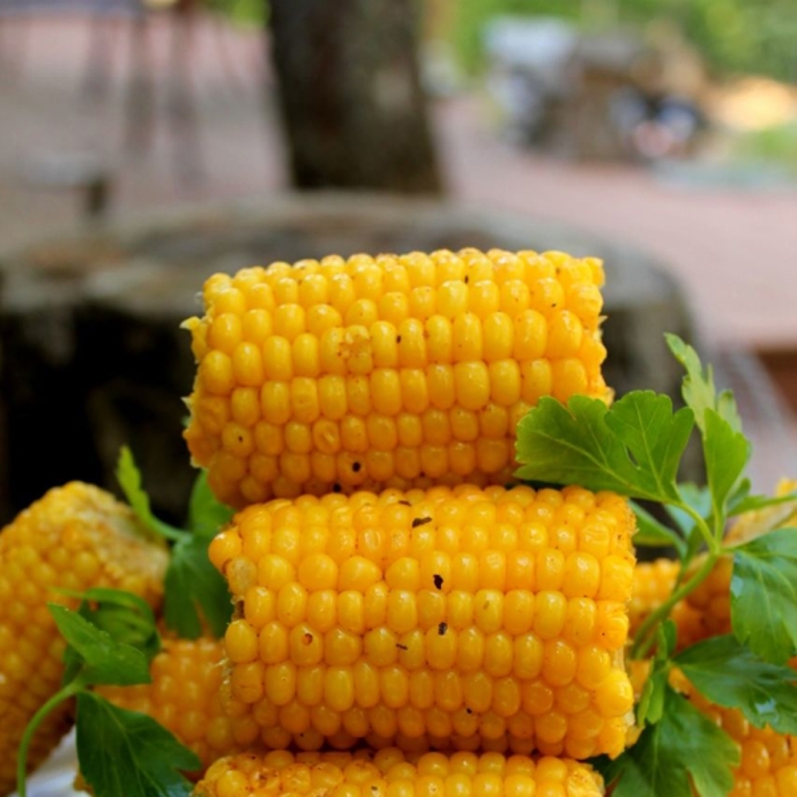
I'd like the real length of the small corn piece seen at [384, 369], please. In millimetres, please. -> Around 82 mm long.
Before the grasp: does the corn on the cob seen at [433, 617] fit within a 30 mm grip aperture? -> No.
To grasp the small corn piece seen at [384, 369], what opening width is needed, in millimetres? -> About 46 mm across.
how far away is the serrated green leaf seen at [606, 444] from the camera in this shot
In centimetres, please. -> Around 34.4 cm.
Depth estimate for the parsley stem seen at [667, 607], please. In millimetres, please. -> Estimated at 367 mm.
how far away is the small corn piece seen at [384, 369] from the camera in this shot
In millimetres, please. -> Somewhere near 352 mm.
